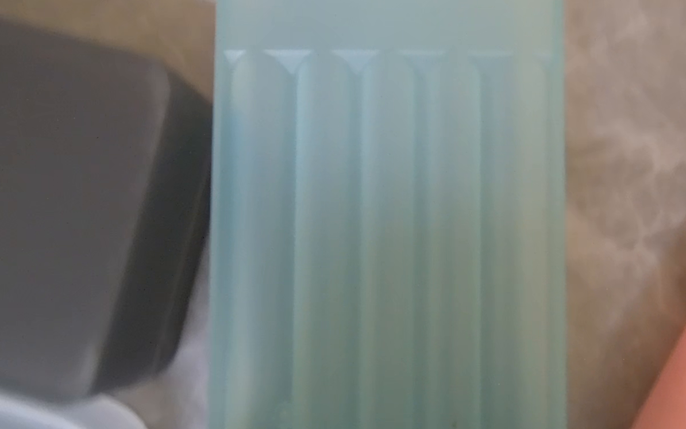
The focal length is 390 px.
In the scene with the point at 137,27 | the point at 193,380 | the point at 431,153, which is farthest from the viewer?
the point at 137,27

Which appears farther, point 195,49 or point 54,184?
point 195,49

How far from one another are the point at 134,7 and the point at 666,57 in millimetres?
145

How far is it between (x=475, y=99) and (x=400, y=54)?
0.057ft

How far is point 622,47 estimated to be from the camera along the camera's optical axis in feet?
0.333

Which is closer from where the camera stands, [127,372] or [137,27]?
[127,372]

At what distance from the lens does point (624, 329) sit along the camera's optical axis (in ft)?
0.294

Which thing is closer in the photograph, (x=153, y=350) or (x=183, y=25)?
(x=153, y=350)

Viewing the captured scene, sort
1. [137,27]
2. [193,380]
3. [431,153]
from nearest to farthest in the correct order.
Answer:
[431,153], [193,380], [137,27]

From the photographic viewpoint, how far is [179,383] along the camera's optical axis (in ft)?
0.328

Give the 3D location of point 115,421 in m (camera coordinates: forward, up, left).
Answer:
(0.100, -0.050, 0.058)

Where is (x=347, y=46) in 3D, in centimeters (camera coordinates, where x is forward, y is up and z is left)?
(8.4, 3.1, -0.1)

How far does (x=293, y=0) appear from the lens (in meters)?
0.086

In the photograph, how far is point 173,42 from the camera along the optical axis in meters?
0.118

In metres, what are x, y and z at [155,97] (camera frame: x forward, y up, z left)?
(0.092, 0.023, 0.040)

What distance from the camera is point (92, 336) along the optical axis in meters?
0.085

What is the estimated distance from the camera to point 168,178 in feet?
0.306

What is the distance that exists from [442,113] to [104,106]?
0.074 m

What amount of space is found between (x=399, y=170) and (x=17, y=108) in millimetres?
87

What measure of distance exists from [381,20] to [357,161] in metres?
0.027

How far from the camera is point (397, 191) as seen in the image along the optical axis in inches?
3.08

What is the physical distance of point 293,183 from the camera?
0.263 feet
